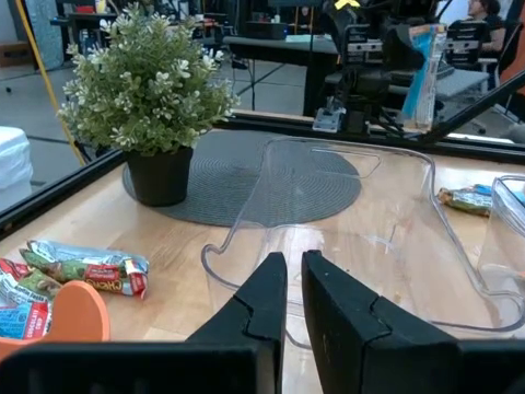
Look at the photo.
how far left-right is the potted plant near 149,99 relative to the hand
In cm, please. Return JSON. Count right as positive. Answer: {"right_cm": -12}
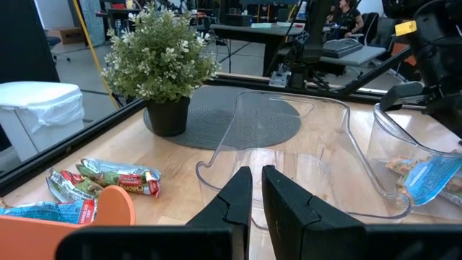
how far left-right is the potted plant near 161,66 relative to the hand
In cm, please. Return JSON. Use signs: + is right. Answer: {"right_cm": -12}
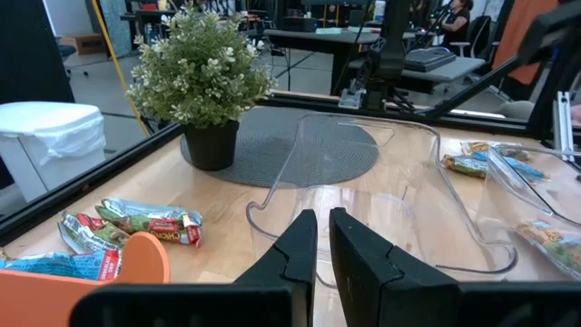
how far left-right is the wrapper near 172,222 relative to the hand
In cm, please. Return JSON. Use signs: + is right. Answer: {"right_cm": -14}
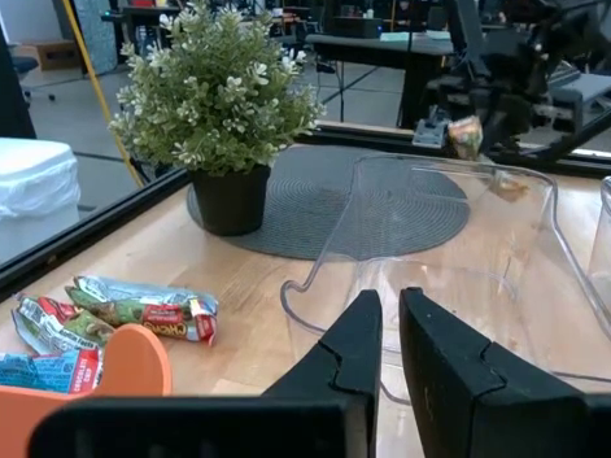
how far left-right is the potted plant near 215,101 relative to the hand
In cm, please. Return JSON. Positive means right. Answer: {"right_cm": -12}
